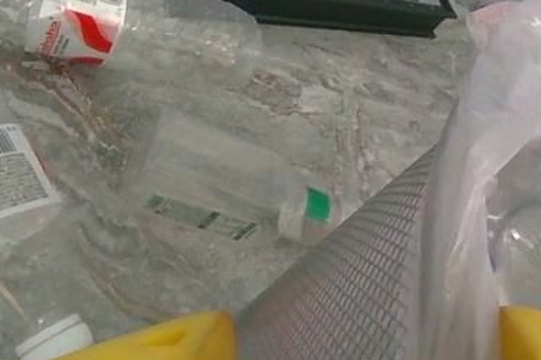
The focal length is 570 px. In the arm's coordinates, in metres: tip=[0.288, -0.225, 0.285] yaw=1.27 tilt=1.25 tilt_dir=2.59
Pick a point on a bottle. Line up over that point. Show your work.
Bottle: pixel (192, 176)
Going straight down, the gripper lands: below the image
Error right in the image ~ 0.026 m
Error up in the image ~ 0.170 m
Image right, in the arm's axes = (cos(yaw), sin(yaw)) = (cos(1.27), sin(1.27)) = (0.296, 0.955)
Image up, in the arm's axes = (-sin(yaw), cos(yaw)) = (-0.955, 0.296)
Move = error right * image right + error up * image up = 0.026 * (0.296, 0.955) + 0.170 * (-0.955, 0.296) = (-0.155, 0.075) m
New position = tip + move = (0.288, -0.225) + (-0.155, 0.075) = (0.133, -0.150) m
Distance to move = sqrt((-0.155)**2 + 0.075**2) = 0.172 m
Already lined up (within 0.02 m)? 0.172 >= 0.02, so no
